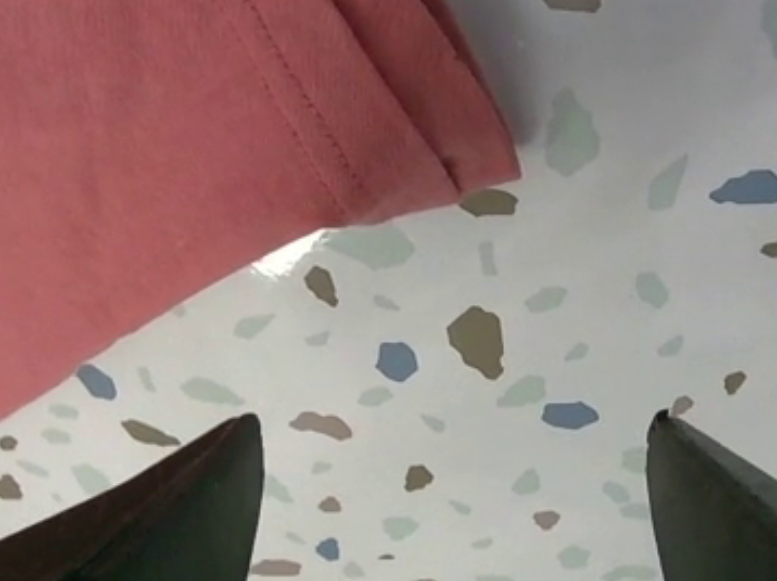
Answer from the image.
Question: need to line the fingers up with the cloth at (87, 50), which way, left or right? Tell me briefly.
Answer: The answer is left.

Question: Along the approach direction, how far must the gripper still advance to reach the cloth? Tell me briefly.
Answer: 74 mm from the fingertips.

